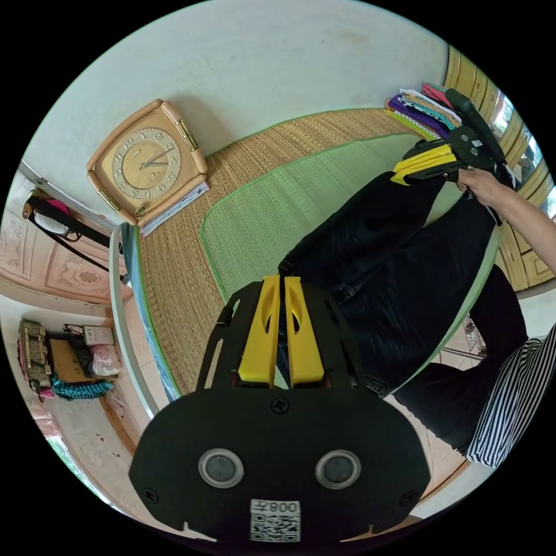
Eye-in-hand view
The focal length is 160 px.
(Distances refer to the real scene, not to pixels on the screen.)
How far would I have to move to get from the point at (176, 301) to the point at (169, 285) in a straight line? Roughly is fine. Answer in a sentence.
That's roughly 0.05 meters.

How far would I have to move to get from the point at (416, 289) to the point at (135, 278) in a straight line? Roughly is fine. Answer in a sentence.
That's roughly 0.75 meters.

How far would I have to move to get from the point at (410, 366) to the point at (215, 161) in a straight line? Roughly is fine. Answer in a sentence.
That's roughly 0.78 meters.

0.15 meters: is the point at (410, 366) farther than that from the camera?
yep

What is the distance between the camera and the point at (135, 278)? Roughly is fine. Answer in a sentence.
Its depth is about 0.38 meters.

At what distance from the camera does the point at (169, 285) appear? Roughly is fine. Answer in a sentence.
I'd estimate 0.36 meters.

